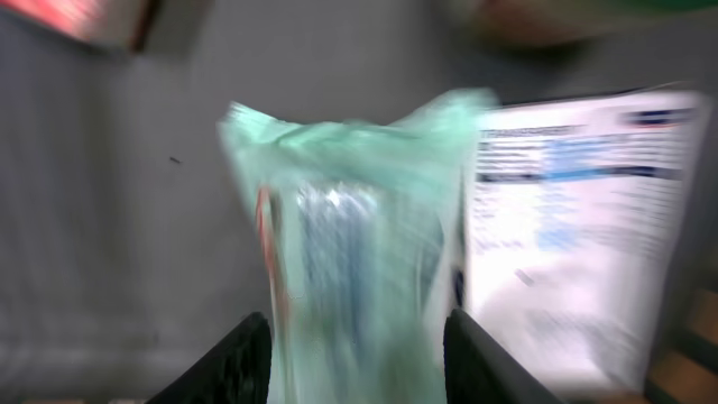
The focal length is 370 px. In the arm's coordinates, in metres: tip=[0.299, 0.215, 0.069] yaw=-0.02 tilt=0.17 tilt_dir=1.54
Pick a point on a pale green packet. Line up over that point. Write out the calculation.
Pale green packet: pixel (349, 213)
Going straight down, the gripper lands at: (357, 263)
Error right in the picture ≈ -0.002 m
Error up in the picture ≈ 0.019 m
Picture right, in the arm's axes = (cos(yaw), sin(yaw)) = (cos(-0.02), sin(-0.02)) = (1.000, -0.020)
Picture up, in the arm's axes = (-sin(yaw), cos(yaw)) = (0.020, 1.000)
Move = error right × picture right + error up × picture up = -0.002 × (1.000, -0.020) + 0.019 × (0.020, 1.000) = (-0.002, 0.019) m
New position = tip + move = (0.299, 0.215) + (-0.002, 0.019) = (0.297, 0.234) m
Distance to move = √((-0.002)² + 0.019²) = 0.019 m
Lined up already (within 0.02 m)? 0.019 < 0.02, so yes
